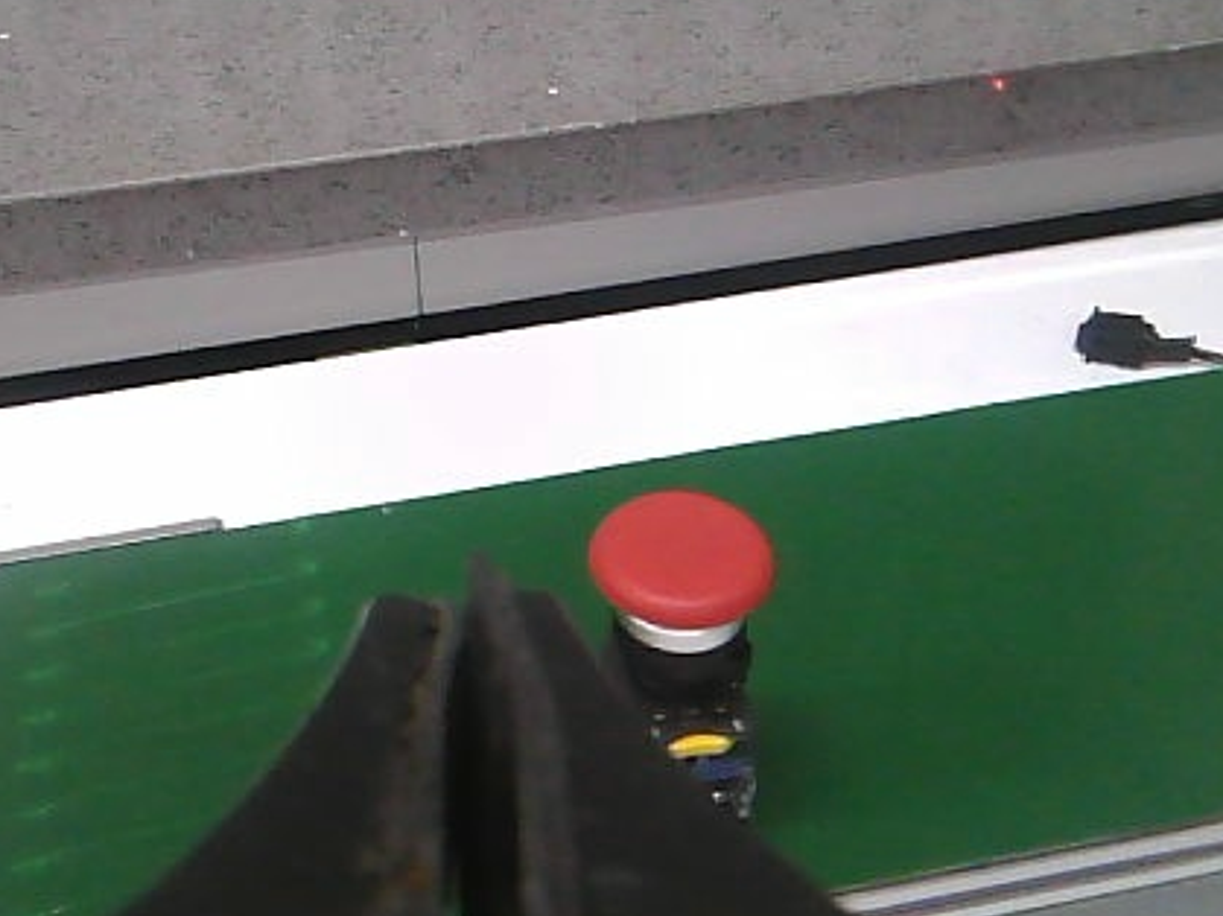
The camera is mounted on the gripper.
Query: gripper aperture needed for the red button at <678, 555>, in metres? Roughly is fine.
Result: 0.04 metres.
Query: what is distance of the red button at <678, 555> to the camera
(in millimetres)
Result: 309 millimetres.
